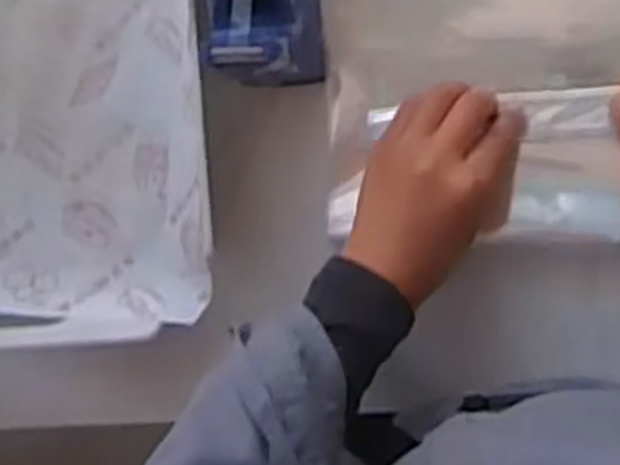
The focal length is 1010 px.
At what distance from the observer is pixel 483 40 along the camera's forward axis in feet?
1.95

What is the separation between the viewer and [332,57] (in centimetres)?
60.8

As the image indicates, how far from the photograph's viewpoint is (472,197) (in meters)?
0.53

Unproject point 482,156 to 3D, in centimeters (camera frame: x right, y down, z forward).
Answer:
(9.3, -4.0, 53.6)

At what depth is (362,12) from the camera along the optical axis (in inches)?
23.68

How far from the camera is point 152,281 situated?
25.45 inches

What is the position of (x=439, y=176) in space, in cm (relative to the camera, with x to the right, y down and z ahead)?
(6.9, -2.9, 52.7)

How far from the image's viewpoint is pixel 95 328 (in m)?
0.63

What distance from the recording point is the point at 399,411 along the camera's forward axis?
0.63 m

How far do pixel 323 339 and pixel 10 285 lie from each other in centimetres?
24.0

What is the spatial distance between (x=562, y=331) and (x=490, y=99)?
0.14 m

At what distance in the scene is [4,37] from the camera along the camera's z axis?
65.4 centimetres

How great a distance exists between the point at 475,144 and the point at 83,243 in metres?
0.26

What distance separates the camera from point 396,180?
0.54m

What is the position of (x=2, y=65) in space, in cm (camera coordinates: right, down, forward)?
(-18.3, -10.4, 65.8)
